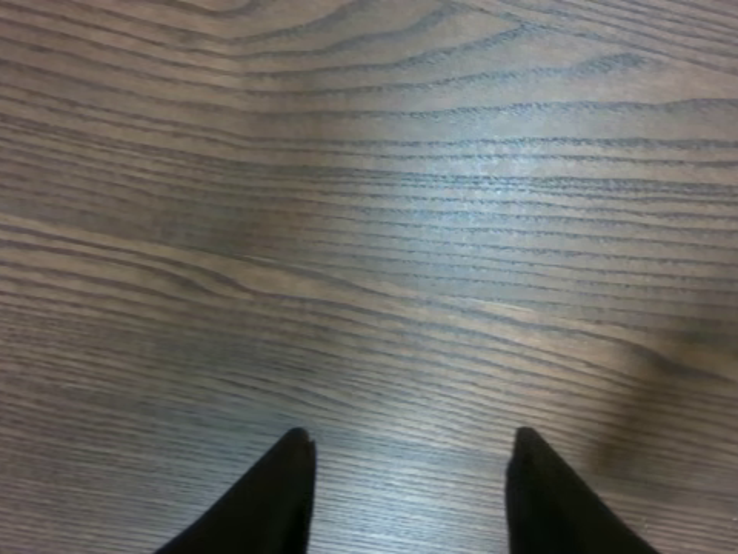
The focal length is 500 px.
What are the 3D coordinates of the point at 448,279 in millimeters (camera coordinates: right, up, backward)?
(36, -1, -224)

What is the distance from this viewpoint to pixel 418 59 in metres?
0.209

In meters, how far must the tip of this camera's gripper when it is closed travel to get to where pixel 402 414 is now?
0.143

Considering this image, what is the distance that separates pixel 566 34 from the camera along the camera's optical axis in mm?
207

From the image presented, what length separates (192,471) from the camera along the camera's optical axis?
0.783 ft

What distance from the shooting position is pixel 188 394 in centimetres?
23.2

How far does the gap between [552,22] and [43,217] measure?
0.231m

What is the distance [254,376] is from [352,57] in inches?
5.73

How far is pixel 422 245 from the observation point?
0.222 m

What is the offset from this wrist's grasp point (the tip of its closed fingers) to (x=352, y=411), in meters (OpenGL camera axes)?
(-0.013, -0.029, -0.139)

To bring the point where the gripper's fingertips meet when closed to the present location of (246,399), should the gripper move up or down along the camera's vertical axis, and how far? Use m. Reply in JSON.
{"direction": "down", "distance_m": 0.022}

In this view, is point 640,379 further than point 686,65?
Yes

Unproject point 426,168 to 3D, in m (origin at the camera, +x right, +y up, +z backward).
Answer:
(0.025, 0.047, -0.216)

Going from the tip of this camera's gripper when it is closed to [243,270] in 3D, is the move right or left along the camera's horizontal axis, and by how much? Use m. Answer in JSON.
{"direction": "left", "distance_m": 0.060}

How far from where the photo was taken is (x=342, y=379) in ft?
0.760

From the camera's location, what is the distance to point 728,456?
0.783ft

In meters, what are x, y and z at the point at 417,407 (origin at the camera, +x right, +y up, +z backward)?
(0.023, -0.061, -0.234)

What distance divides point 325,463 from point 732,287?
0.211 m

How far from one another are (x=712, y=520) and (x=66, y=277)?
334 mm

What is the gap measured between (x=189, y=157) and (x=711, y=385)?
265 millimetres

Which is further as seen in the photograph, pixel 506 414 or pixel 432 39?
pixel 506 414

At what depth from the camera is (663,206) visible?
21.9cm

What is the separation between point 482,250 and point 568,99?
75mm

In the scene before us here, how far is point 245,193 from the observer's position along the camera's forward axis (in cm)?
21.8
